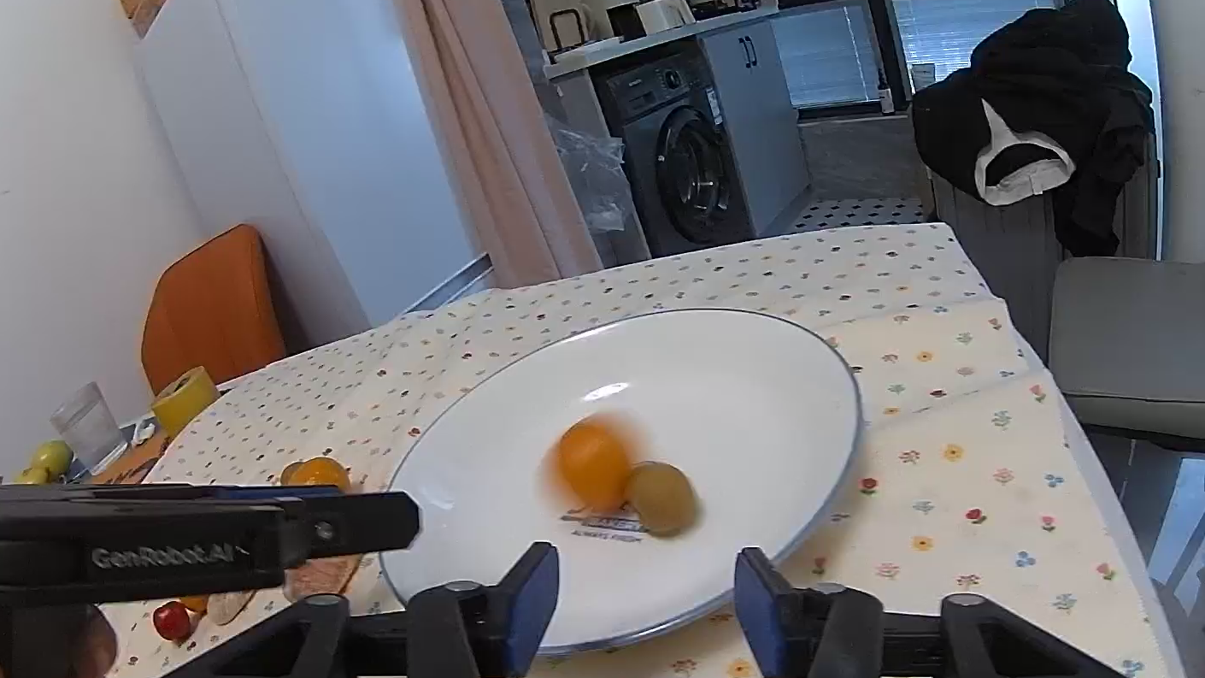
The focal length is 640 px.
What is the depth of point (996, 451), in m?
0.226
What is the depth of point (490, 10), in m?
1.117
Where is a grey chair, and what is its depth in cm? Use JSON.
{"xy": [1164, 338], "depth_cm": 67.8}
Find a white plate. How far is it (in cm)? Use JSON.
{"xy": [796, 355], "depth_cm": 27.8}
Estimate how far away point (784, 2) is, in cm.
229.4
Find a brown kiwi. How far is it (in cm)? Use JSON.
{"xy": [663, 496], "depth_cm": 24.1}
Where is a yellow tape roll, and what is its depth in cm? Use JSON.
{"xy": [185, 397], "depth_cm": 55.4}
